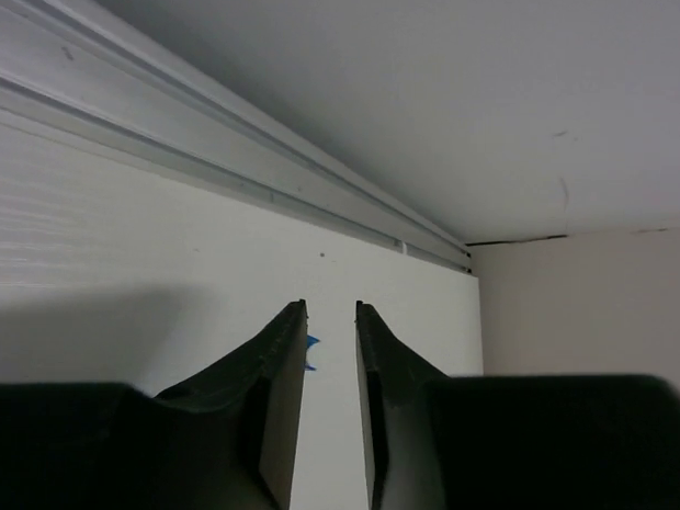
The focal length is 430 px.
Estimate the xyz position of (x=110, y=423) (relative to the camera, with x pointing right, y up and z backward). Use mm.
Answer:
(-18, -13, -33)

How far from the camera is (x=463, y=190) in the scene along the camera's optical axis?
0.448m

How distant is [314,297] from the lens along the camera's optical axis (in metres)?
0.229

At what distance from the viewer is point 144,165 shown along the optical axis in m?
0.153

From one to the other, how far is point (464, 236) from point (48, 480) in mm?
731

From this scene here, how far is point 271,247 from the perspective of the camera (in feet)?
0.645

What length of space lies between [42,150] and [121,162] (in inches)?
1.35

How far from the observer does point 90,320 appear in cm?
11.7

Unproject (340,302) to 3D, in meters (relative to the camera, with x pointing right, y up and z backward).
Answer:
(0.000, -0.028, -0.256)

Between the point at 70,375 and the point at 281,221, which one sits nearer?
the point at 70,375

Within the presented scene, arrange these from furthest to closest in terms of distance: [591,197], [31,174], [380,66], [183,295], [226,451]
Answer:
1. [591,197]
2. [380,66]
3. [183,295]
4. [31,174]
5. [226,451]

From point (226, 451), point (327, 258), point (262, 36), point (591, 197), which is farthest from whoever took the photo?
point (591, 197)

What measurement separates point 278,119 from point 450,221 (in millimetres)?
384

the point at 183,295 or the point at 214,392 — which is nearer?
the point at 214,392

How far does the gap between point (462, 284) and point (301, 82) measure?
1.472 feet

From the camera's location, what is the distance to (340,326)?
25.3 cm

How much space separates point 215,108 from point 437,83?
11.7 centimetres

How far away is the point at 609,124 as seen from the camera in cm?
29.1

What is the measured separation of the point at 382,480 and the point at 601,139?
1.131 ft

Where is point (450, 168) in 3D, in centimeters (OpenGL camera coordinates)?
(9.7, 7.6, -37.6)

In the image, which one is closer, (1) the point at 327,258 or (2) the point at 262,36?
(2) the point at 262,36

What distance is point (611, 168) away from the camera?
389mm

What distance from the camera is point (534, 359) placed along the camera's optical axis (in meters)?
0.776
